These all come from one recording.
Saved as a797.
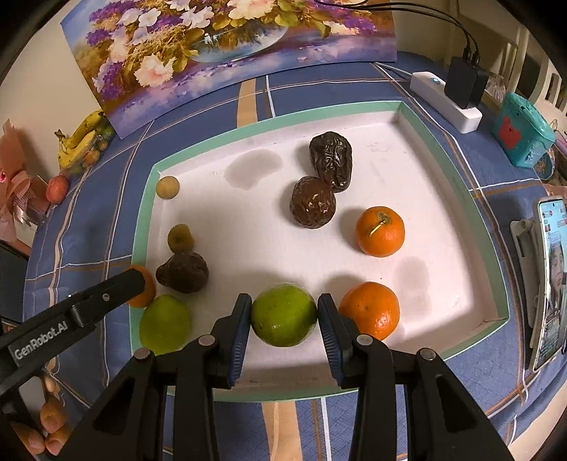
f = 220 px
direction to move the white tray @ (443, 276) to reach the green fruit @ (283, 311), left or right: left
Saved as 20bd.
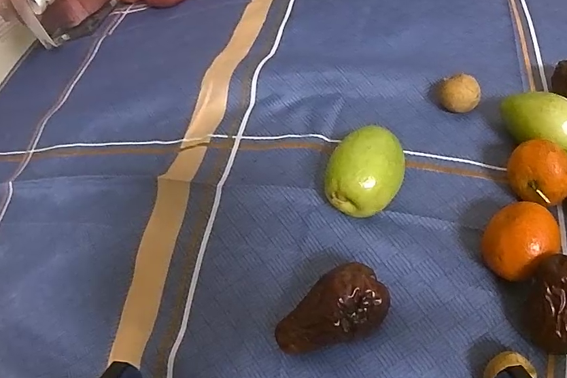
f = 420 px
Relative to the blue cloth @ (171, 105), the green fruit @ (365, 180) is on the right in the image.
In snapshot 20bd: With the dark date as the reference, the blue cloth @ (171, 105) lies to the left in the picture.
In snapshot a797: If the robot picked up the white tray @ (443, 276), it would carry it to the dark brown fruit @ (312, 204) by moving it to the left in the frame.
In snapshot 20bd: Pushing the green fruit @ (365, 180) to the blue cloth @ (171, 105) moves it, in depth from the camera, farther
